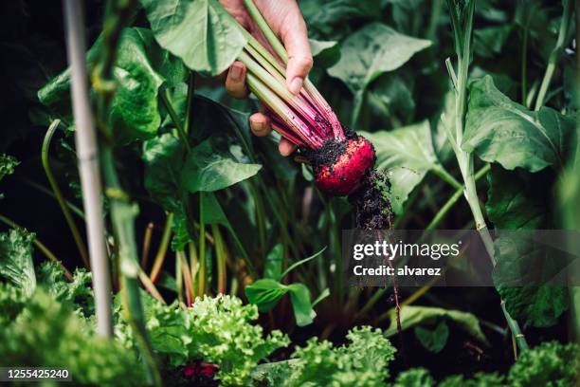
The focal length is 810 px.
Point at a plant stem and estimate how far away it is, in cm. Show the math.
Location: (60, 193)
Endpoints: (48, 127), (84, 266)
Size in pixels = sqrt((84 - 48)^2 + (266 - 127)^2) = 144 px
Physical size ≈ 12.7 cm
Depth = focal length * physical size / size in pixels = 810 * 12.7 / 144 = 71.4 cm
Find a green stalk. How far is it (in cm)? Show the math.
Location: (128, 260)
Endpoints: (107, 144), (154, 383)
Size in pixels = sqrt((154 - 107)^2 + (383 - 144)^2) = 244 px
Physical size ≈ 15.5 cm
Depth = focal length * physical size / size in pixels = 810 * 15.5 / 244 = 51.5 cm
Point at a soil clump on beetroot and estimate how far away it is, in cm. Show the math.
Location: (372, 202)
Endpoints: (372, 229), (373, 169)
Size in pixels = sqrt((373 - 372)^2 + (229 - 169)^2) = 60 px
Physical size ≈ 5.2 cm
Depth = focal length * physical size / size in pixels = 810 * 5.2 / 60 = 70.2 cm
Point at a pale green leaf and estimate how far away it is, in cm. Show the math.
Location: (516, 131)
Endpoints: (468, 112), (570, 153)
Size in pixels = sqrt((570 - 468)^2 + (153 - 112)^2) = 110 px
Physical size ≈ 8.9 cm
Depth = focal length * physical size / size in pixels = 810 * 8.9 / 110 = 65.5 cm
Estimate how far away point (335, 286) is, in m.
0.828
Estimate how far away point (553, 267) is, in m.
0.671
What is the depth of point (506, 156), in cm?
63.9
